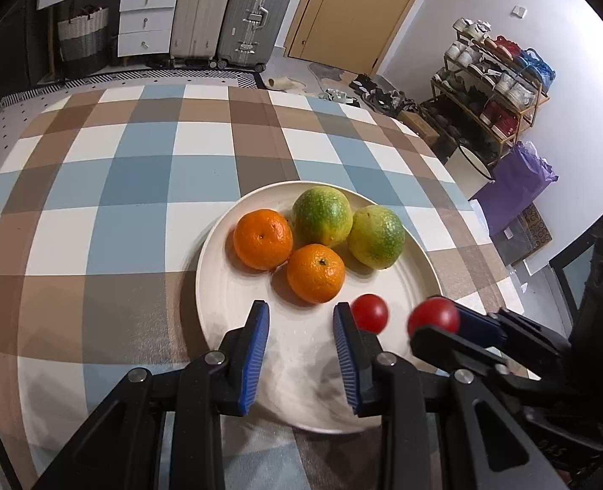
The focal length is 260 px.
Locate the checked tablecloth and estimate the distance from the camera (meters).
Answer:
(118,187), 0.190 meters

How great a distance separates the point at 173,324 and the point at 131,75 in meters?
1.668

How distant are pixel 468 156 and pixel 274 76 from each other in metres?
1.312

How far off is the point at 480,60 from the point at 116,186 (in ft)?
5.996

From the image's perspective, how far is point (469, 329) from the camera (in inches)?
5.03

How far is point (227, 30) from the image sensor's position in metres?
1.122

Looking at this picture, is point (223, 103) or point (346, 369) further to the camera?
point (223, 103)

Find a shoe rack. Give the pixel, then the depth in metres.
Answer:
[492,93], 1.045 metres

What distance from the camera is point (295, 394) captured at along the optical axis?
14.9 cm

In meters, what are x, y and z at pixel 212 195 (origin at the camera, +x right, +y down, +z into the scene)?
(-0.080, -0.044, 0.221)

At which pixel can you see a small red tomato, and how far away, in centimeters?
(369, 313), 17.1 centimeters

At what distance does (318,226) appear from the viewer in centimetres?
18.5

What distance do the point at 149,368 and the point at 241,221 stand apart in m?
0.118

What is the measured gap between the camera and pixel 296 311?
18.5 cm

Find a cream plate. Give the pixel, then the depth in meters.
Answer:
[223, 247], 0.178 meters

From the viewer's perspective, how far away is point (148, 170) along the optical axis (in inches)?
8.36

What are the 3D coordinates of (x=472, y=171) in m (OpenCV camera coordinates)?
(0.826, -0.351, 1.027)

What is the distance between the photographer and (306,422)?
0.124m

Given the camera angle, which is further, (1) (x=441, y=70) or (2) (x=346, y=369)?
(1) (x=441, y=70)

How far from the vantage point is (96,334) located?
127 mm

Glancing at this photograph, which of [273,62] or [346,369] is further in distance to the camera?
[273,62]
